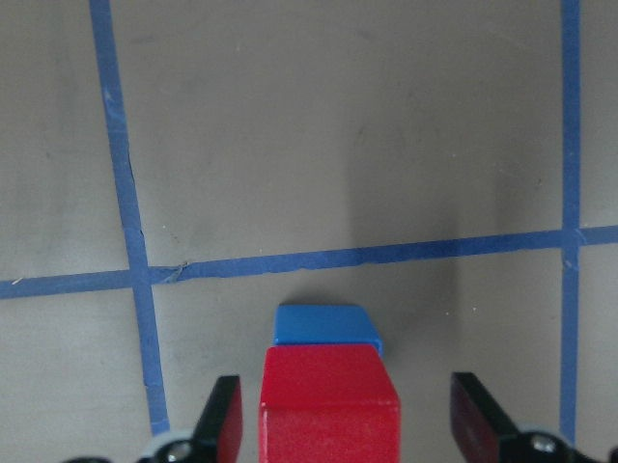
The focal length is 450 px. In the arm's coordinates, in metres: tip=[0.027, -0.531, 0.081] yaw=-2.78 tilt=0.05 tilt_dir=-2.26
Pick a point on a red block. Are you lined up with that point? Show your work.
Red block: pixel (329, 400)
Spot straight below the gripper: (344, 393)
Error right in the image: about -0.006 m
Error up in the image: about -0.001 m
Image right, in the arm's axes = (cos(yaw), sin(yaw)) = (cos(-2.78), sin(-2.78)) = (-0.935, -0.354)
Image up, in the arm's axes = (-sin(yaw), cos(yaw)) = (0.354, -0.935)
Move = error right * image right + error up * image up = -0.006 * (-0.935, -0.354) + (-0.001) * (0.354, -0.935) = (0.005, 0.003) m
Target = tip + move = (0.027, -0.531) + (0.005, 0.003) = (0.032, -0.528) m
Length of the move = sqrt(0.005^2 + 0.003^2) = 0.006 m
Lined up (within 0.02 m)? 0.006 < 0.02, so yes
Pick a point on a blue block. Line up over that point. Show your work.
Blue block: pixel (299, 323)
Spot straight below the gripper: (344, 393)
Error right in the image: about -0.015 m
Error up in the image: about 0.008 m
Image right, in the arm's axes = (cos(yaw), sin(yaw)) = (cos(-2.78), sin(-2.78)) = (-0.935, -0.354)
Image up, in the arm's axes = (-sin(yaw), cos(yaw)) = (0.354, -0.935)
Move = error right * image right + error up * image up = -0.015 * (-0.935, -0.354) + 0.008 * (0.354, -0.935) = (0.017, -0.002) m
Target = tip + move = (0.027, -0.531) + (0.017, -0.002) = (0.044, -0.533) m
Length of the move = sqrt(0.017^2 + (-0.002)^2) = 0.017 m
Lined up to begin with (within 0.02 m)? 0.017 < 0.02, so yes
